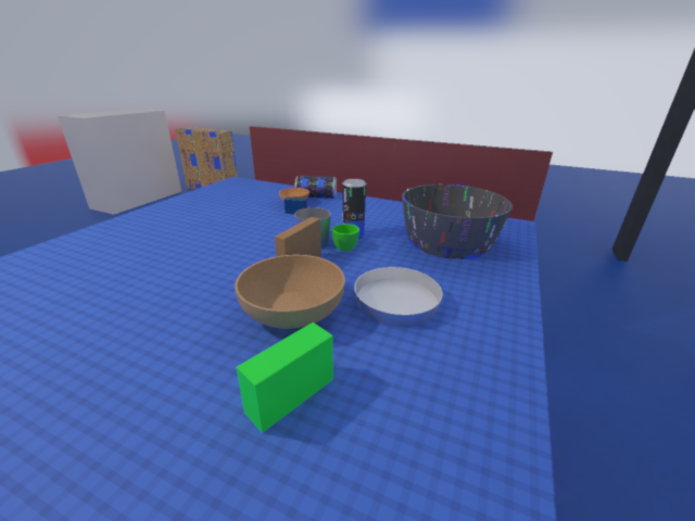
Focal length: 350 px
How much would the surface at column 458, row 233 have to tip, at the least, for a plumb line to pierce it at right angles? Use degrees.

78

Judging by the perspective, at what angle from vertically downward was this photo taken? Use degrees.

62

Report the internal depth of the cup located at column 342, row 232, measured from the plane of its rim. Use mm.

37

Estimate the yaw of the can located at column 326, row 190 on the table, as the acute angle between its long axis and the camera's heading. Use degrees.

85

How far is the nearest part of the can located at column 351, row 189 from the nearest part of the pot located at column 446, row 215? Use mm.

83

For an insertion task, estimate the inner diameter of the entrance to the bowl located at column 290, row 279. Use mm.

163

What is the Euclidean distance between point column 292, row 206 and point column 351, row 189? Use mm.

251

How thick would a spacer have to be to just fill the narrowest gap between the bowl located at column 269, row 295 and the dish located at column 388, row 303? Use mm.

24

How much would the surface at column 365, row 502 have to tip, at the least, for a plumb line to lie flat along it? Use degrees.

90

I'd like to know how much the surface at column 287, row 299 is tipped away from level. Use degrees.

0

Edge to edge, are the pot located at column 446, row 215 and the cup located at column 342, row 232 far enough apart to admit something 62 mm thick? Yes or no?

yes

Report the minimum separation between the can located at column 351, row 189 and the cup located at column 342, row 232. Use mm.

9

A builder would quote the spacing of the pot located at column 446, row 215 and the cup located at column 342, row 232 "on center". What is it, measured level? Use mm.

249

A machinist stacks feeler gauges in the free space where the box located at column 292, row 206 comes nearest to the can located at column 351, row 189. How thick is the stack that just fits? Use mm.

160

